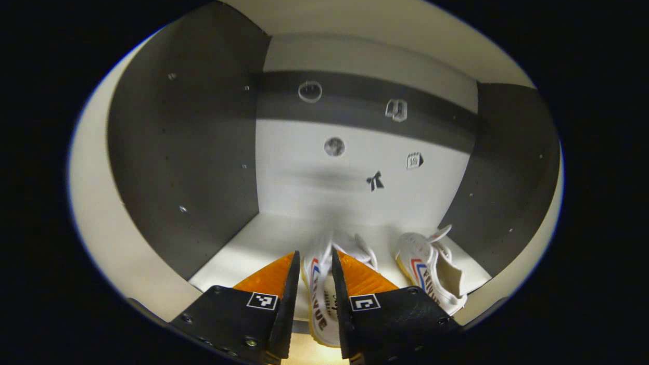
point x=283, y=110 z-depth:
24.0 cm.
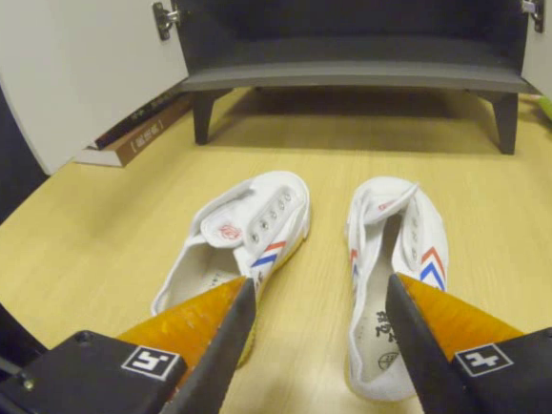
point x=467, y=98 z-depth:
46.4 cm.
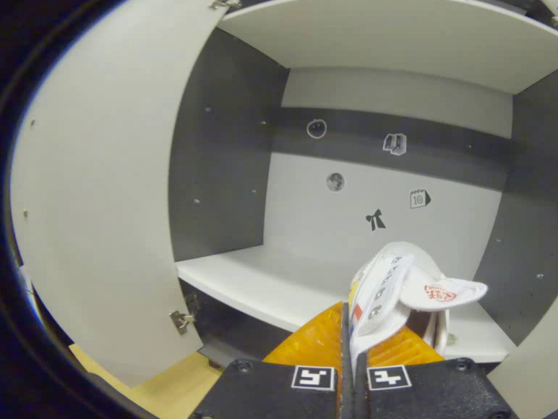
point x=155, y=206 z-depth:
28.8 cm.
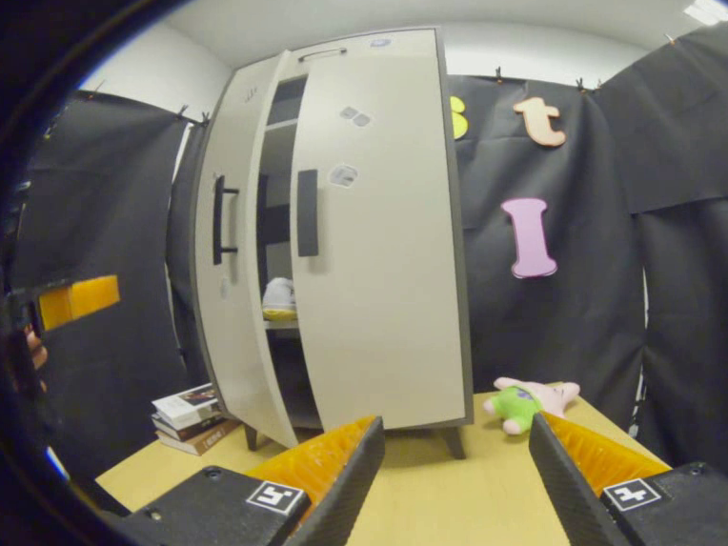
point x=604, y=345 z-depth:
81.9 cm.
